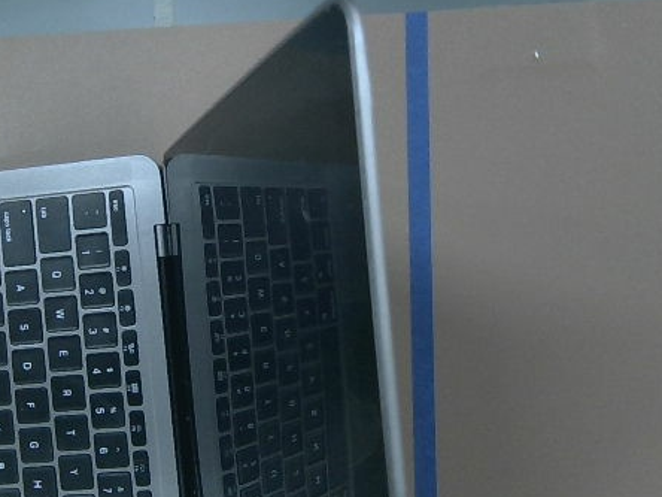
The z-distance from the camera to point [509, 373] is 0.329 meters.
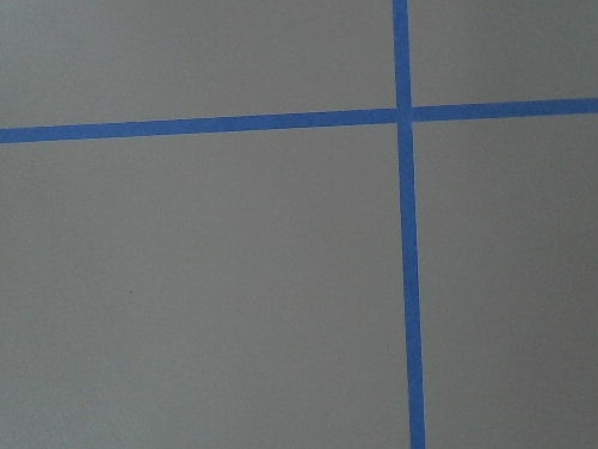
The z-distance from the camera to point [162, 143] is 0.375 meters.
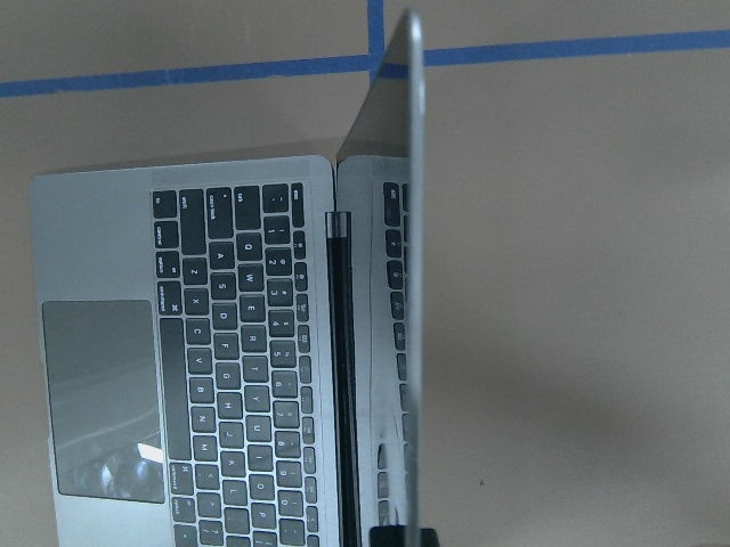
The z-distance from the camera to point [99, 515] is 0.365 meters.
